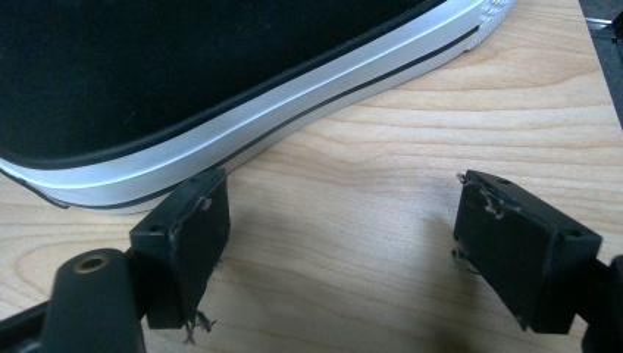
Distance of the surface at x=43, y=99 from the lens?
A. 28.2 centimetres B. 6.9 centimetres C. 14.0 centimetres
B

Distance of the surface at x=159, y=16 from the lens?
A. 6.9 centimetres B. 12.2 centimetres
A

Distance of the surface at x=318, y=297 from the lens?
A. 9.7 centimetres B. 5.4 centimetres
A

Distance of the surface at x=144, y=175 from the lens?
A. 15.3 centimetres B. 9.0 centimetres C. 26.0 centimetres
B

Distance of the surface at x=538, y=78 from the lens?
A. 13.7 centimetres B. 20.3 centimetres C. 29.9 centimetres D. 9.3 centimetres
A

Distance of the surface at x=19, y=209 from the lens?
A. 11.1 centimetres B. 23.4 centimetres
A

